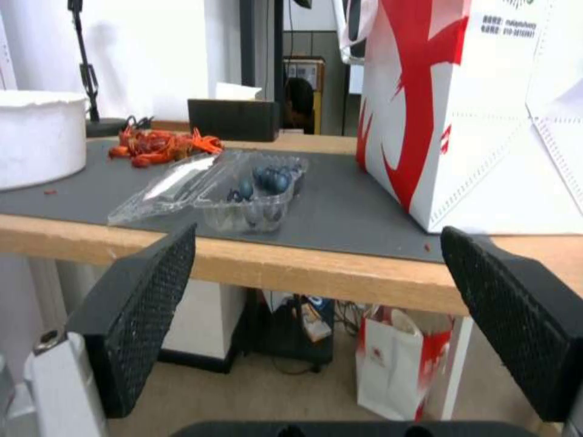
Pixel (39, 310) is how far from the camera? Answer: 1.052 meters
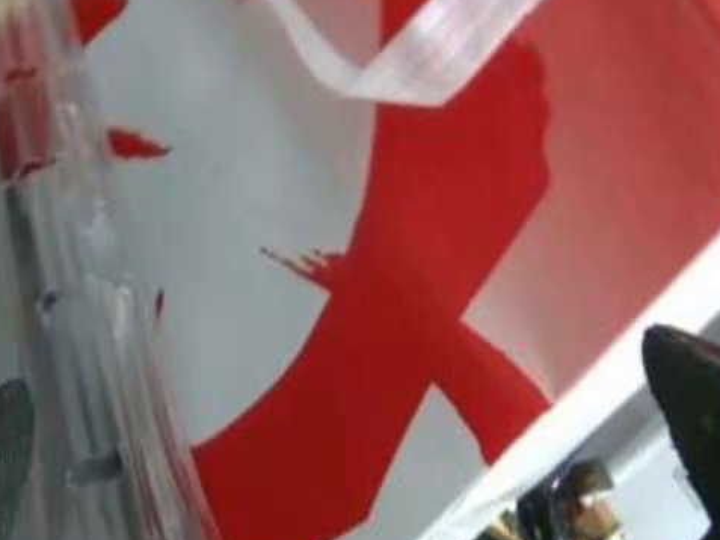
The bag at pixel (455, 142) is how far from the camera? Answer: 0.285 meters
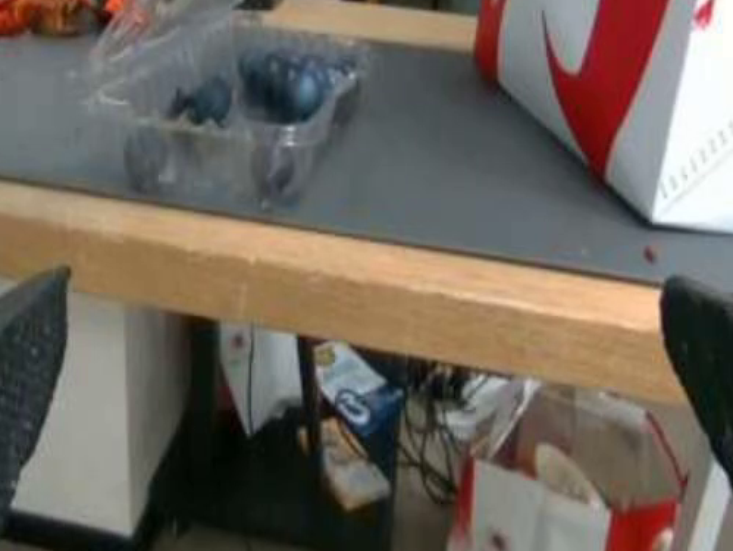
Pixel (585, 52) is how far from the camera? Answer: 0.381 meters
